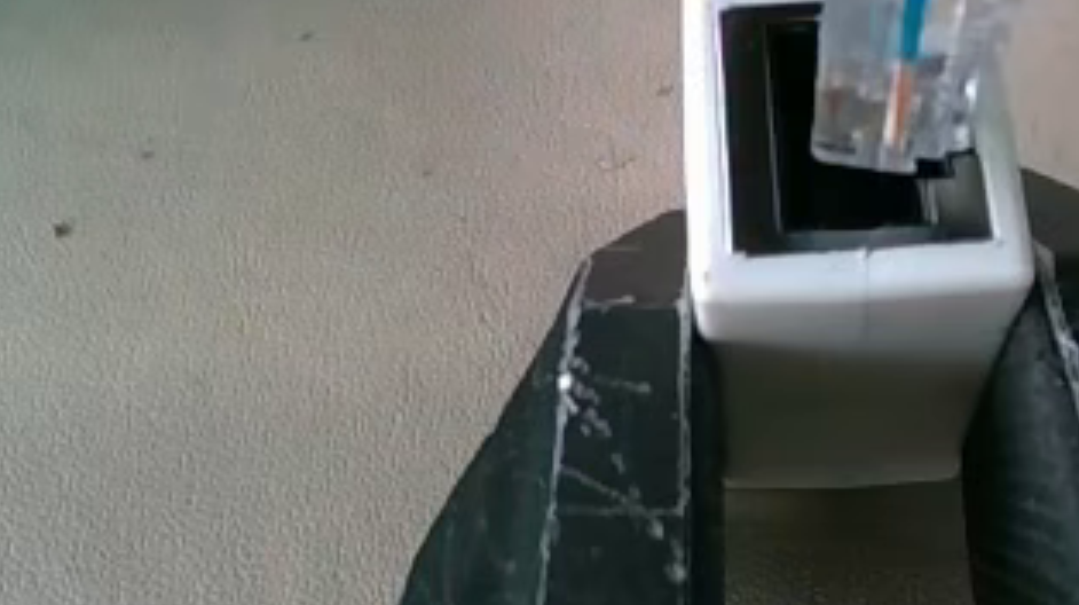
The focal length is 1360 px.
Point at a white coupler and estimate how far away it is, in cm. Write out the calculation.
Location: (857, 386)
Edge pixels: (688, 231), (1028, 224)
Span in pixels = sqrt((1028 - 688)^2 + (231 - 224)^2) = 340 px
True span: about 1.9 cm
Depth = focal length * true span / span in pixels = 1360 * 1.9 / 340 = 7.6 cm
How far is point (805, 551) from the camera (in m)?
0.088
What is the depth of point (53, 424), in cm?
10.0
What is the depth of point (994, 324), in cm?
7.6
